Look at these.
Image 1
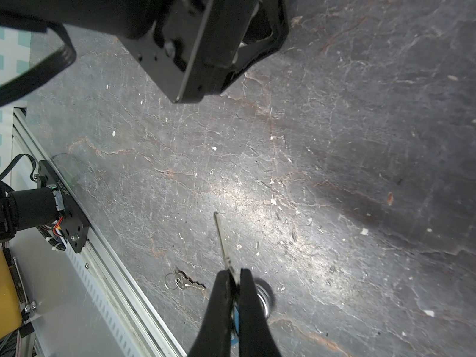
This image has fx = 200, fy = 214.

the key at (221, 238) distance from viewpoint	19.1cm
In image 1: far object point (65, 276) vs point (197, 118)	point (65, 276)
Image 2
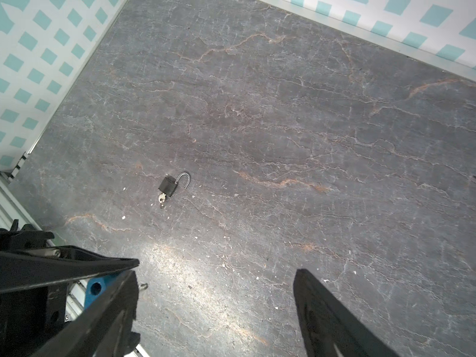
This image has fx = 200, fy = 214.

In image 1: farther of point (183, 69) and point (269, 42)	point (269, 42)
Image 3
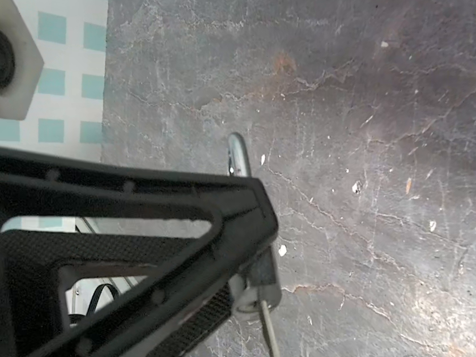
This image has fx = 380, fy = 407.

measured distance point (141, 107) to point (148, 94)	2.0cm
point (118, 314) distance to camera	7.6cm
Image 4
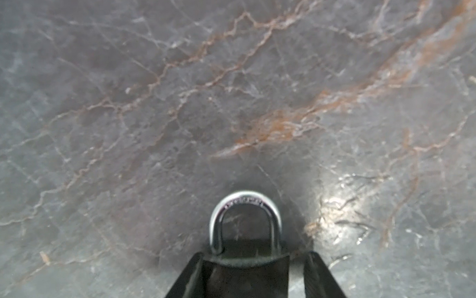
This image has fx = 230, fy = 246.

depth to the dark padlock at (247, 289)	8.7cm
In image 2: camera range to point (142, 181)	42.6cm
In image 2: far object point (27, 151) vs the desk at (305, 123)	point (27, 151)
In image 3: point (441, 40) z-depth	16.3cm
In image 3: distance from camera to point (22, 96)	15.1cm
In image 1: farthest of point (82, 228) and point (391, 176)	point (82, 228)
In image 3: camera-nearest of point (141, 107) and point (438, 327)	point (438, 327)
